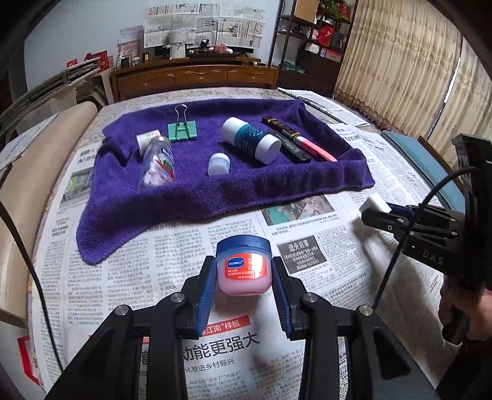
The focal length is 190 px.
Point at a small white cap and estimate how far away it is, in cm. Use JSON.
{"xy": [219, 164], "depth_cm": 18.9}
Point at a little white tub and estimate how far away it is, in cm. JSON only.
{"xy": [148, 139], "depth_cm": 20.0}
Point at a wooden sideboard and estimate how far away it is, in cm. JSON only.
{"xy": [197, 77], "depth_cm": 153.7}
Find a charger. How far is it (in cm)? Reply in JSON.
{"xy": [376, 203], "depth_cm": 16.7}
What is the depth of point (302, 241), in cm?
17.3
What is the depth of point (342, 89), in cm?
204.3
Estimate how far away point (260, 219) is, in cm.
18.3
